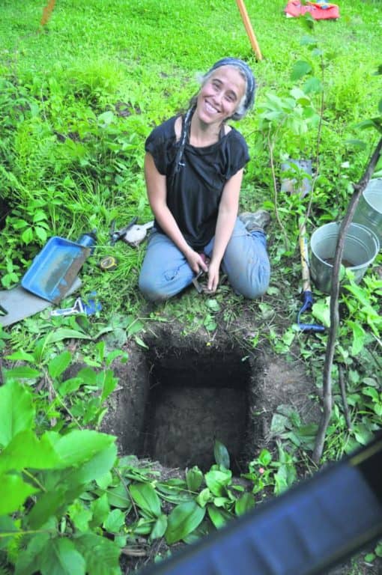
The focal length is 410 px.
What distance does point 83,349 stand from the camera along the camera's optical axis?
81.2 inches

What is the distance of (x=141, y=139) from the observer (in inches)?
116

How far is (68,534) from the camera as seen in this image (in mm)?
1070

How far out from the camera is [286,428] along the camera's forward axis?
1.77 metres

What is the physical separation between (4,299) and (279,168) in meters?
1.93

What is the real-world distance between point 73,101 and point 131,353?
2263mm

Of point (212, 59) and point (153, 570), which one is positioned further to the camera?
point (212, 59)

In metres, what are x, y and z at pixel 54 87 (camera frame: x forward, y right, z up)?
(3.31, -1.10, 1.61)

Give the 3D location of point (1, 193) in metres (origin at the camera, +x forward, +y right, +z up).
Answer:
(2.50, -1.16, 0.57)

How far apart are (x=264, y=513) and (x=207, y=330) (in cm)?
178

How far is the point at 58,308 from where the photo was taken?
88.6 inches

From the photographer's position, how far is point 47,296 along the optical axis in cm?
223

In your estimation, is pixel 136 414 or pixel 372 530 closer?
pixel 372 530

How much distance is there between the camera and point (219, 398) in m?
2.34

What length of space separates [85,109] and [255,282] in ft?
6.85

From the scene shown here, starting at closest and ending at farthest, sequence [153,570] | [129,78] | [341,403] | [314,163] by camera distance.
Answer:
[153,570], [341,403], [314,163], [129,78]

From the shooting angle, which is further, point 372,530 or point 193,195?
point 193,195

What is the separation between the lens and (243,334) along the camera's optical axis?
209 cm

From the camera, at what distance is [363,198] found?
2.29 m

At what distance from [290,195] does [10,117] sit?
211cm

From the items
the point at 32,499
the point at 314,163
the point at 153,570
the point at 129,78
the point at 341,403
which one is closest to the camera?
the point at 153,570

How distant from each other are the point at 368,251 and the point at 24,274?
1.91 meters

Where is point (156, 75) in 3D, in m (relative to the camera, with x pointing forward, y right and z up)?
(3.79, -0.32, 1.97)
